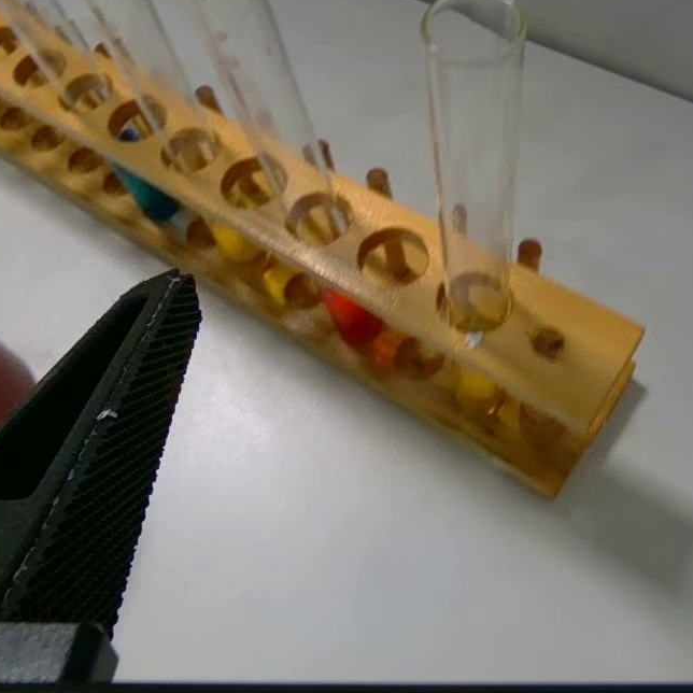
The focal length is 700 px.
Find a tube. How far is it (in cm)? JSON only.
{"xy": [229, 5], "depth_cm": 15.6}
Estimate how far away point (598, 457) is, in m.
0.270
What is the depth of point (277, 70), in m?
0.173
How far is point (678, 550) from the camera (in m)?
0.251
